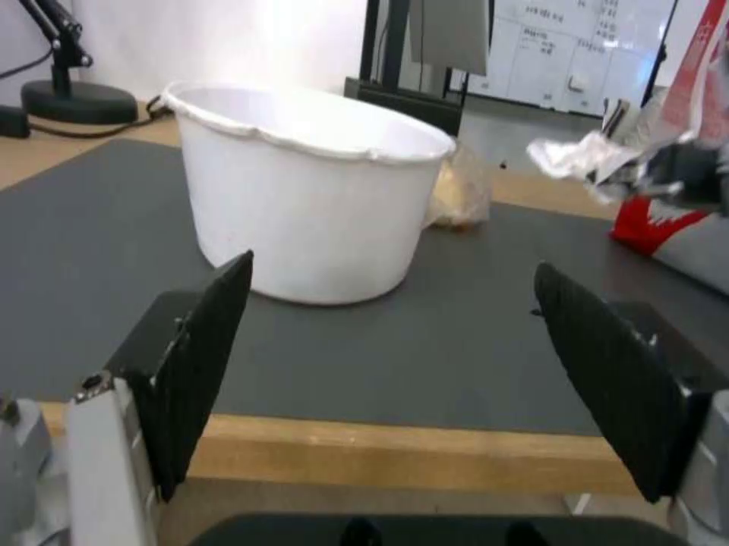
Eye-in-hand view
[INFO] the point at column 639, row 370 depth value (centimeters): 8.4
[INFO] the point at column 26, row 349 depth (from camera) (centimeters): 18.6
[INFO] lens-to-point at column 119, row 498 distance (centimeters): 6.0
